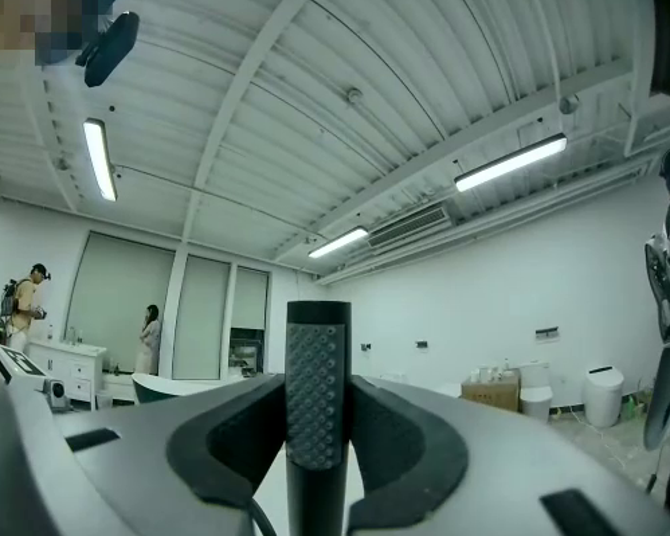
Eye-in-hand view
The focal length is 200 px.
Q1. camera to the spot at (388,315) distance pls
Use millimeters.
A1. 3610 millimeters

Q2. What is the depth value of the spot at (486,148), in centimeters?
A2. 171.2 centimeters

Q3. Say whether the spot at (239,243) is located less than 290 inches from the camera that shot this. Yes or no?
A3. yes

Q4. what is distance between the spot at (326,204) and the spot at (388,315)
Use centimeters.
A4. 223.1 centimeters

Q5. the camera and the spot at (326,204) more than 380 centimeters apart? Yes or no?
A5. no

